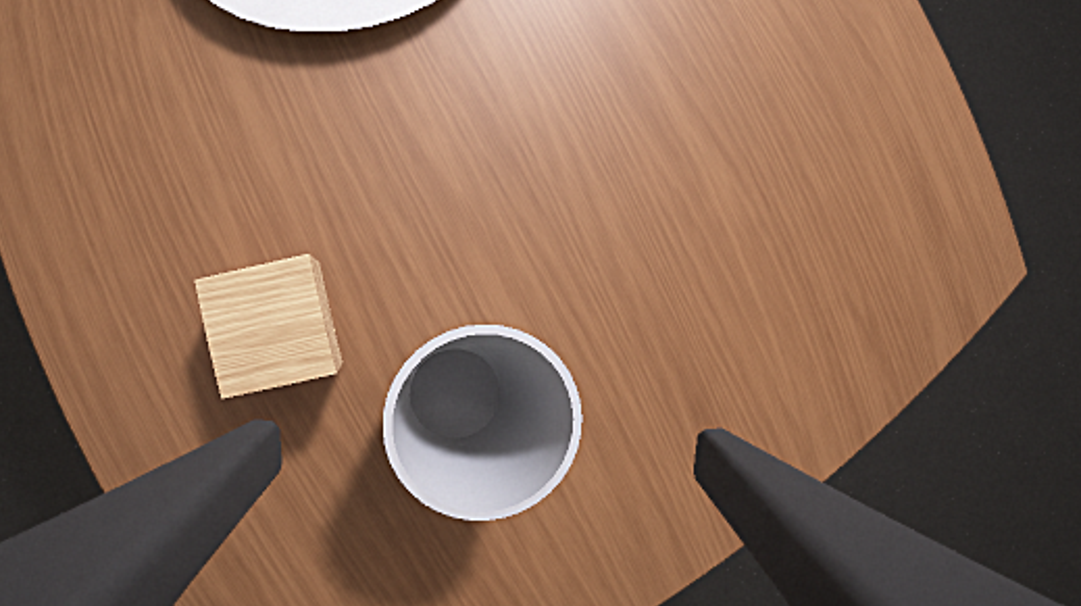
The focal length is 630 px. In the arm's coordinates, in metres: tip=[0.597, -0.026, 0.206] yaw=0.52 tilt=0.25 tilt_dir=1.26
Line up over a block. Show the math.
Block: pixel (269, 325)
Where the gripper would land: (433, 386)
Offset right in the image ≈ -0.065 m
Offset up in the image ≈ 0.026 m
Image right, in the arm's axes = (cos(yaw), sin(yaw)) = (cos(0.52), sin(0.52)) = (0.868, 0.497)
Image up, in the arm's axes = (-sin(yaw), cos(yaw)) = (-0.497, 0.868)
Move = offset right · image right + offset up · image up = -0.065 · (0.868, 0.497) + 0.026 · (-0.497, 0.868) = (-0.069, -0.010) m
Goal = tip + move = (0.597, -0.026) + (-0.069, -0.010) = (0.528, -0.036) m
Distance to move = √((-0.069)² + (-0.010)²) = 0.070 m
Already lined up (within 0.02 m)? 0.070 ≥ 0.02, so no
